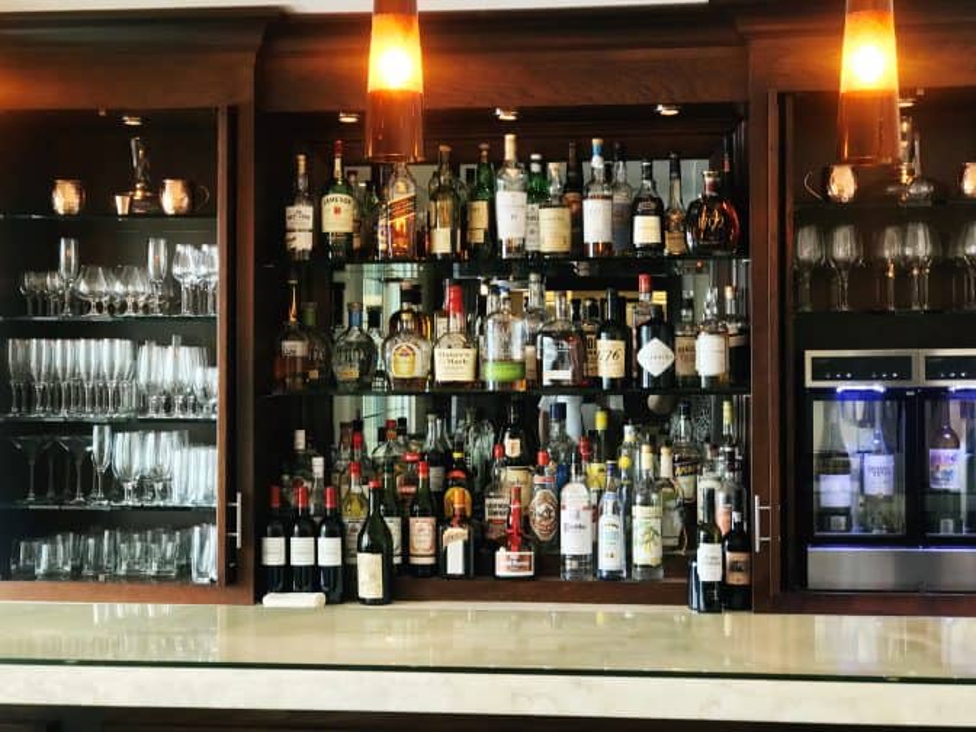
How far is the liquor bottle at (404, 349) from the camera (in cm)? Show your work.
Opposite edges: (407, 309), (407, 390)
Physical size ≈ 22.8 cm
Size in pixels = 390 − 309 = 81 px
Focal length ≈ 1260 px
Distance from the camera = focal length × physical size ÷ size in pixels = 1260 × 22.8 ÷ 81 = 354.7 cm
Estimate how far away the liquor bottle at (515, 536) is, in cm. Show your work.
Opposite edges: (514, 486), (514, 578)
Physical size ≈ 25.2 cm
Size in pixels = 578 − 486 = 92 px
Distance from the camera = focal length × physical size ÷ size in pixels = 1260 × 25.2 ÷ 92 = 345.1 cm
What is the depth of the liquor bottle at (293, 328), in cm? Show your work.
Opposite edges: (295, 277), (288, 390)
Physical size ≈ 32.0 cm
Size in pixels = √((295 − 288)² + (390 − 277)²) = 113 px
Distance from the camera = focal length × physical size ÷ size in pixels = 1260 × 32.0 ÷ 113 = 356.8 cm
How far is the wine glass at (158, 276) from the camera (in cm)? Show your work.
Opposite edges: (156, 237), (160, 314)
Physical size ≈ 21.9 cm
Size in pixels = √((160 − 156)² + (314 − 237)²) = 77 px
Distance from the camera = focal length × physical size ÷ size in pixels = 1260 × 21.9 ÷ 77 = 358.4 cm
